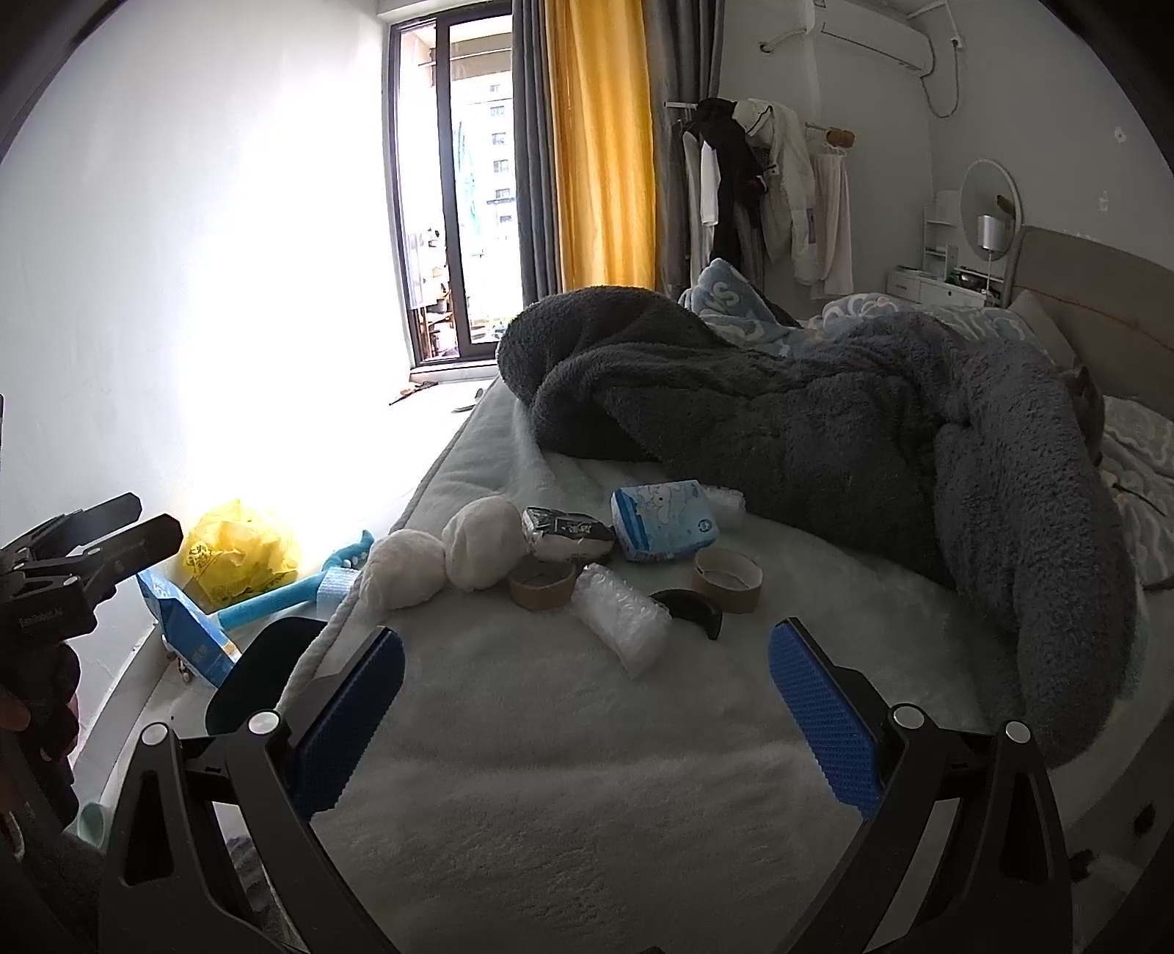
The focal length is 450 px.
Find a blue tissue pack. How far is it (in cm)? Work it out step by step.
Position in the image: (662, 521)
Endpoints: (659, 484), (670, 559)
Size in pixels = √((670 - 659)² + (559 - 484)²) = 76 px
True size ≈ 5.8 cm
Distance from the camera = focal length × true size / size in pixels = 450 × 5.8 / 76 = 34.3 cm
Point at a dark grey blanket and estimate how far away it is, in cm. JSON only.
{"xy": [907, 442], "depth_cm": 35.0}
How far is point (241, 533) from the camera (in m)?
0.894
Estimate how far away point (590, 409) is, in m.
0.458
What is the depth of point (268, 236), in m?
1.057
